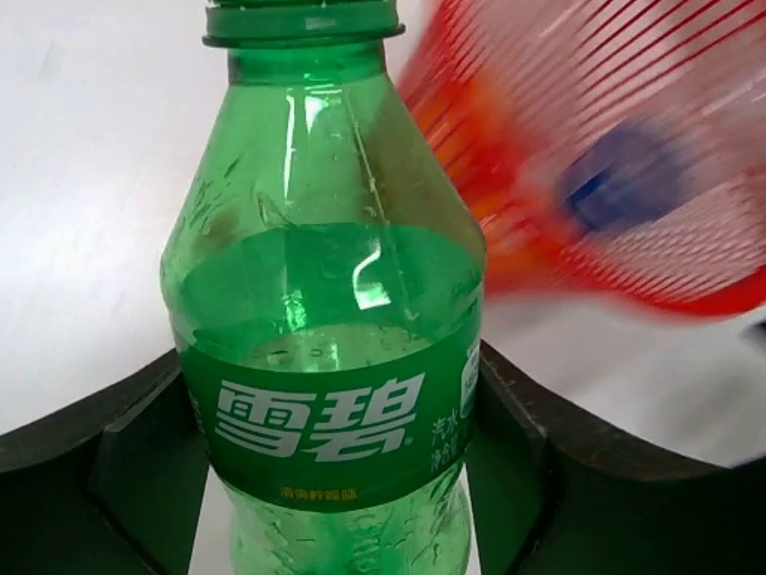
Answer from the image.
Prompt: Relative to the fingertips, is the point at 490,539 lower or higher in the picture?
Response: lower

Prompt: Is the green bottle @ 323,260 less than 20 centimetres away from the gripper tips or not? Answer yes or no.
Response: yes

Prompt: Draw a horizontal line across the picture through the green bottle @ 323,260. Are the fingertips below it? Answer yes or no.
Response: yes

